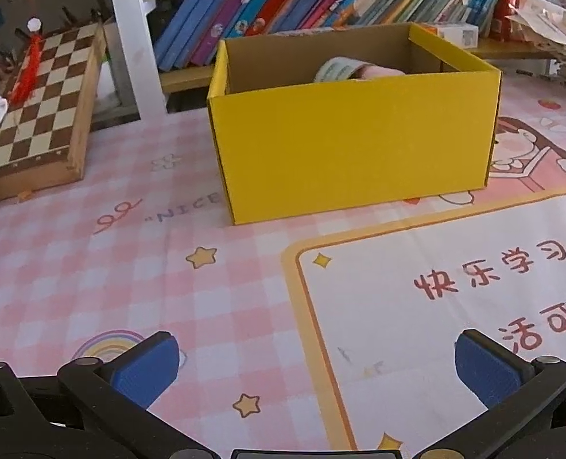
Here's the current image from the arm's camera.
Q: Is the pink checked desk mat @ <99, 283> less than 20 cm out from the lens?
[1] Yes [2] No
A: 2
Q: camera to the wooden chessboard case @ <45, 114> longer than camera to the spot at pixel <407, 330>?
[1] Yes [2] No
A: 1
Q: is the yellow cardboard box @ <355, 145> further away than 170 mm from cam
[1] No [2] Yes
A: 2
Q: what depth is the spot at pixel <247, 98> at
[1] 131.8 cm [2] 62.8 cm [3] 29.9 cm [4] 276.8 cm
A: 3
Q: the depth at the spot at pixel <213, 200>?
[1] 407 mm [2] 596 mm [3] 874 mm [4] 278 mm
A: 1
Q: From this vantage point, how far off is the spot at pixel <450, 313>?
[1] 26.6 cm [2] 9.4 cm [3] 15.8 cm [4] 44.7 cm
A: 1
